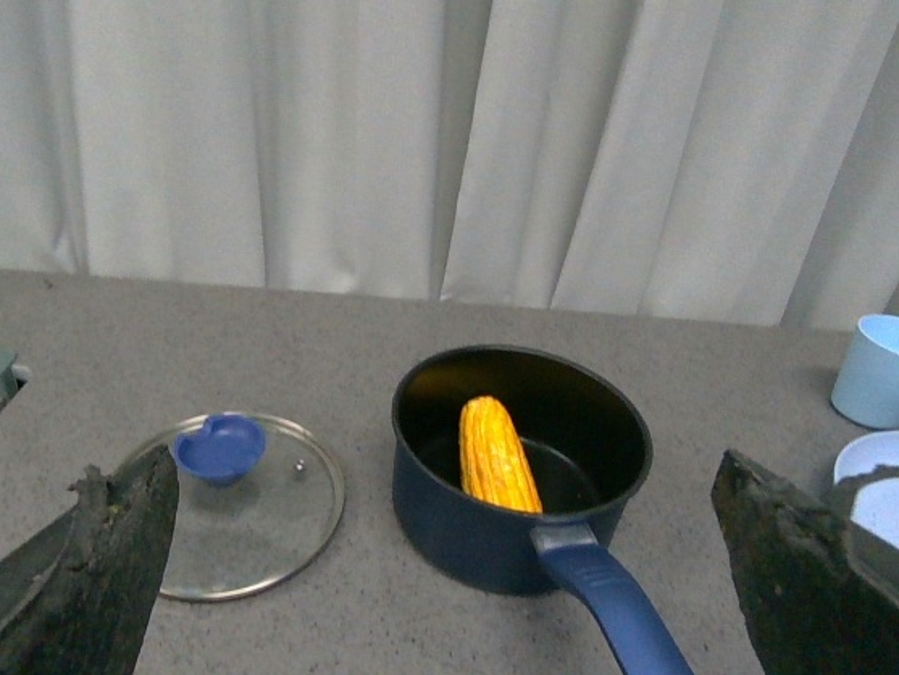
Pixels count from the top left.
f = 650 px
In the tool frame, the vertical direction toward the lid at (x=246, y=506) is down.
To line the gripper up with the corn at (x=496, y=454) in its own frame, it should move 0.068 meters to the right and 0.209 meters down.
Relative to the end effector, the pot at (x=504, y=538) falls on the right.
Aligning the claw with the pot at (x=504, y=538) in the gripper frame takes 0.062 meters to the right and 0.211 meters down.
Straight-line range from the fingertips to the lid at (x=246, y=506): 0.382 meters.
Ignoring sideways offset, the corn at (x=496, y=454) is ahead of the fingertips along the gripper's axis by 0.260 meters.
